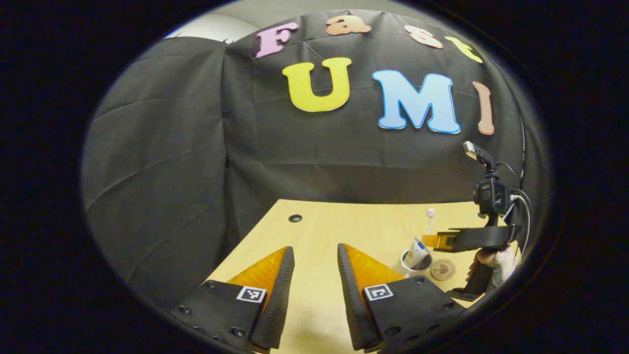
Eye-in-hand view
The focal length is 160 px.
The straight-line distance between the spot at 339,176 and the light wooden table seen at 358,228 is 30.1 cm.
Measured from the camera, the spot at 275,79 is 66.9 cm away.
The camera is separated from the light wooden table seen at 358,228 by 57.1 cm.
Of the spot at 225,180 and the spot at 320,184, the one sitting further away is the spot at 225,180.
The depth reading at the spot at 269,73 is 65.9 cm.
